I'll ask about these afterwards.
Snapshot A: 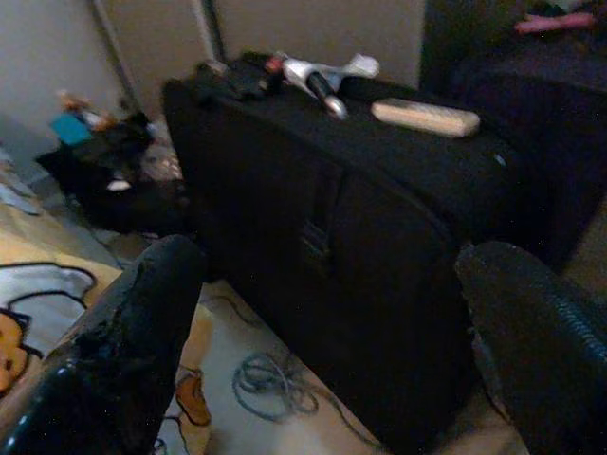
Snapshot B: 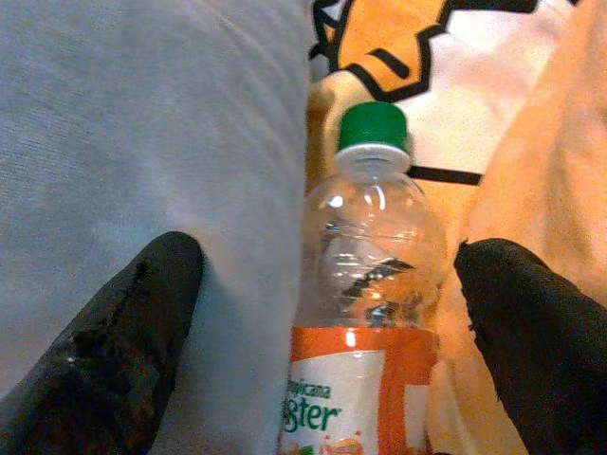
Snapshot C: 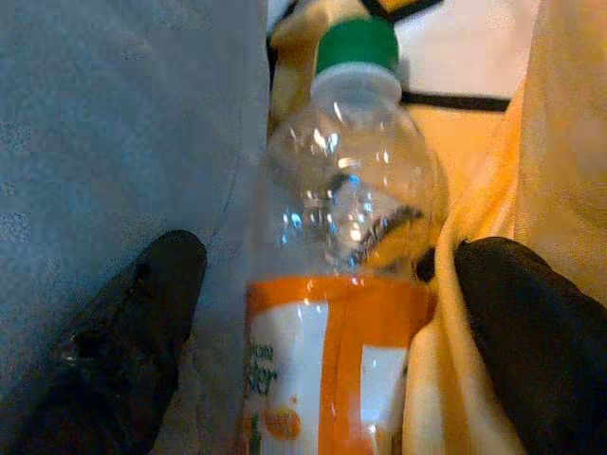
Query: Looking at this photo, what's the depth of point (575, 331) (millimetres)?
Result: 63 mm.
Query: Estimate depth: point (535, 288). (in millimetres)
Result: 72 mm.
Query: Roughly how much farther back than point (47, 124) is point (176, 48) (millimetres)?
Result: 26 mm.
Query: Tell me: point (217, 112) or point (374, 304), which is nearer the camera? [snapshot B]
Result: Point (217, 112).
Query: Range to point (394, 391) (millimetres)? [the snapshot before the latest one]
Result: 125 mm.
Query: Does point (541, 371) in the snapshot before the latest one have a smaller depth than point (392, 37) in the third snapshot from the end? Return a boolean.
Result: True
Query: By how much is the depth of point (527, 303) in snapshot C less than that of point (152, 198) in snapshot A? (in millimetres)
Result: 901 mm.
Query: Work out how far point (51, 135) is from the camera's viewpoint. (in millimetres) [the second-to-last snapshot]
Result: 81 mm.
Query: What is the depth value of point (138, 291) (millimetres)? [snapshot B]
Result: 69 mm.
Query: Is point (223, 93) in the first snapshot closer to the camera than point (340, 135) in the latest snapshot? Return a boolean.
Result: False
